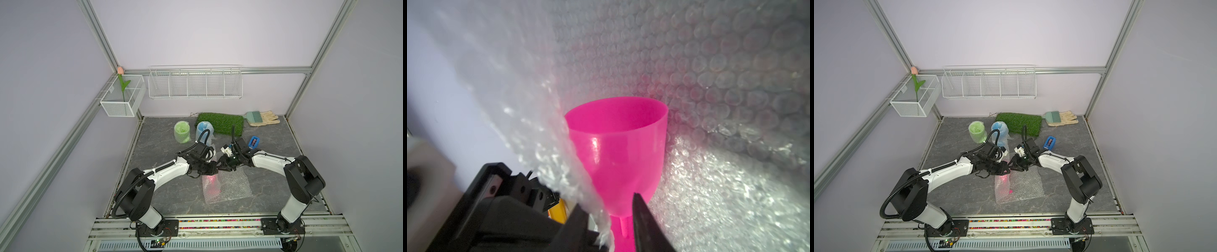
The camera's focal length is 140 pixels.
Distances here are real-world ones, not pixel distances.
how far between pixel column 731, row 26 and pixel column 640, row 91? 78 millimeters
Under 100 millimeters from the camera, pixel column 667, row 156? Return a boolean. false
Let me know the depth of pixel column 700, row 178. 120 millimeters
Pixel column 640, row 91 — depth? 145 millimeters
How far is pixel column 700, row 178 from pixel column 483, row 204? 161 millimeters
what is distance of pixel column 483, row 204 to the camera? 92 millimeters
